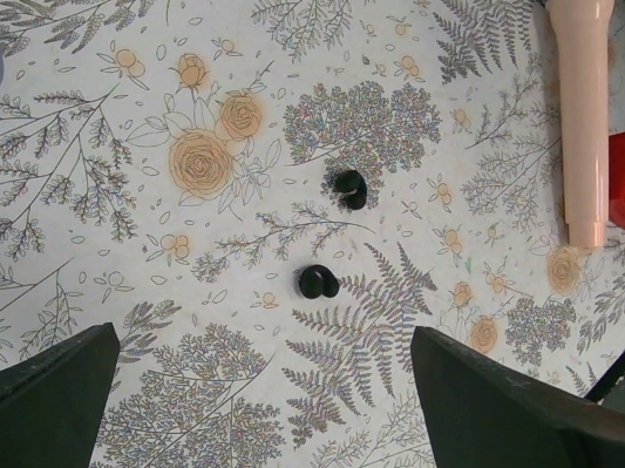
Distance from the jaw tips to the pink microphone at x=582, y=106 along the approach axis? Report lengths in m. 0.283 meters from the fingertips.
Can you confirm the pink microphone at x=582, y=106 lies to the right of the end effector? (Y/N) Y.
